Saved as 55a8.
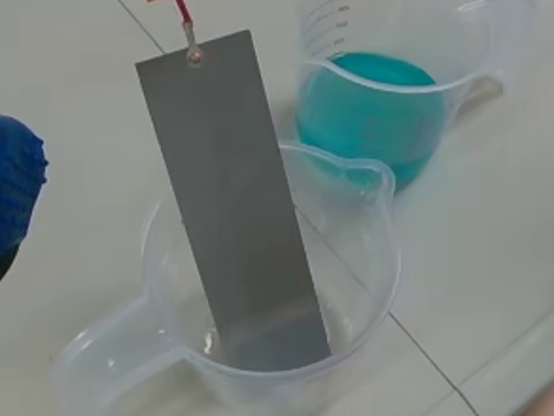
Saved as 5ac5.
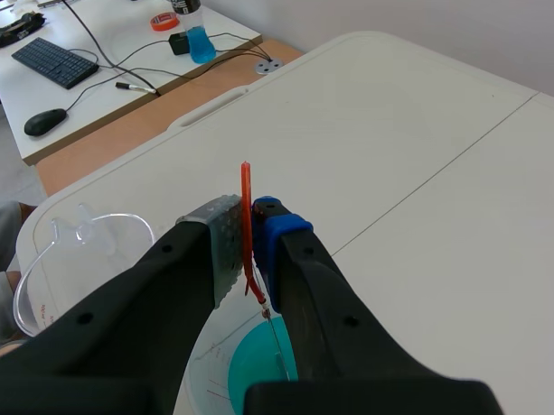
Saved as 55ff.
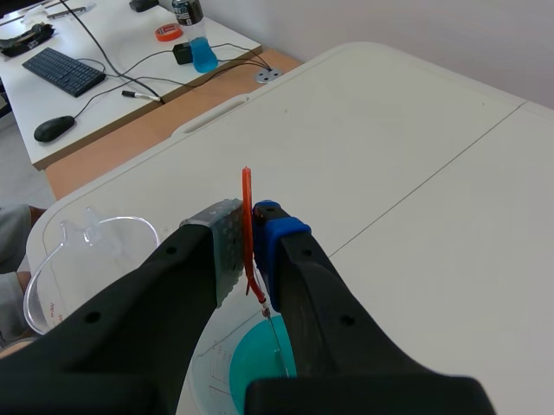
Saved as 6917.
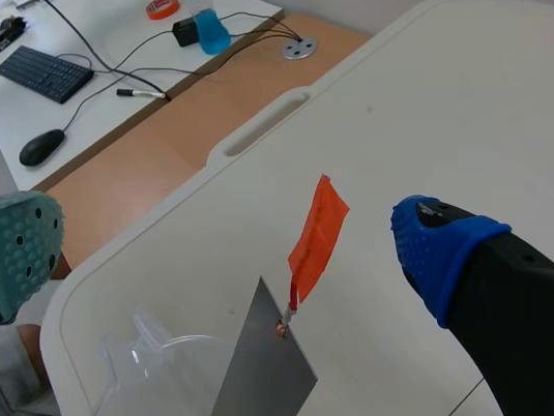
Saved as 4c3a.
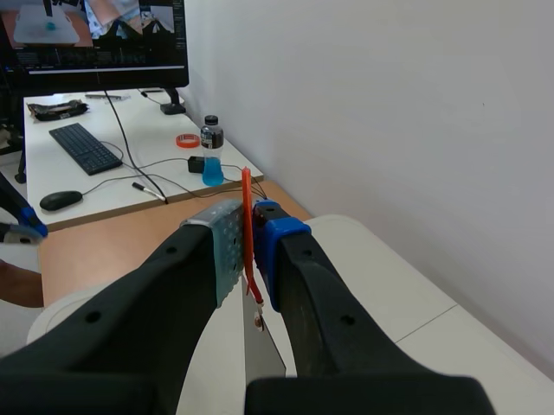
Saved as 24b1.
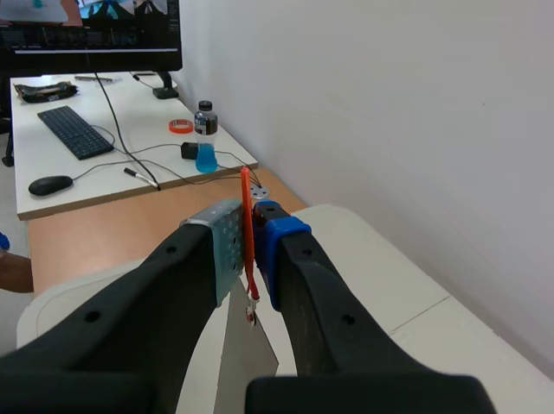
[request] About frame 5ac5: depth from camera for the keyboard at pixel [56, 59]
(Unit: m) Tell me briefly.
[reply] The depth is 1.059 m.
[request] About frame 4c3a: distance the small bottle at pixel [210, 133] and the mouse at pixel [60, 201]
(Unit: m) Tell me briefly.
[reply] Estimated: 0.450 m.
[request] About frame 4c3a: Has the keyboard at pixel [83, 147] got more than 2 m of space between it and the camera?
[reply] no
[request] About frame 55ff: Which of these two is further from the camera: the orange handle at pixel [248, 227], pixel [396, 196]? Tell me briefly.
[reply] Pixel [396, 196] is further.
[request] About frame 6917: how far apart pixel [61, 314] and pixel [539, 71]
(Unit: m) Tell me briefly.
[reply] About 0.457 m apart.
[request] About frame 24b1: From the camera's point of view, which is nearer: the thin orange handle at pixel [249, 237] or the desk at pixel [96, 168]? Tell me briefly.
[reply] The thin orange handle, by the look of it.
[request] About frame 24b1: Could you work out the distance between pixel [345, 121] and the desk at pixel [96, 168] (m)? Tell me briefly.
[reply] Close to 0.744 m.
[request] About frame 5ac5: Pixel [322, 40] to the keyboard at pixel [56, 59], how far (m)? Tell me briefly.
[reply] Somewhere around 0.811 m.
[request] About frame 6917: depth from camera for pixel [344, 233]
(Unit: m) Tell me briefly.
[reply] Around 0.315 m.
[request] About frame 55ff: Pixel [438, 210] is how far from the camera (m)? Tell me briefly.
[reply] Roughly 0.333 m from the viewpoint.
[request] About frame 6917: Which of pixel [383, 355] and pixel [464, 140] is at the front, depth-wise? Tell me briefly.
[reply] It's pixel [383, 355].
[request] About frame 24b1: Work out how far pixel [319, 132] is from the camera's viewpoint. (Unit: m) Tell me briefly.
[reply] Somewhere near 0.889 m.
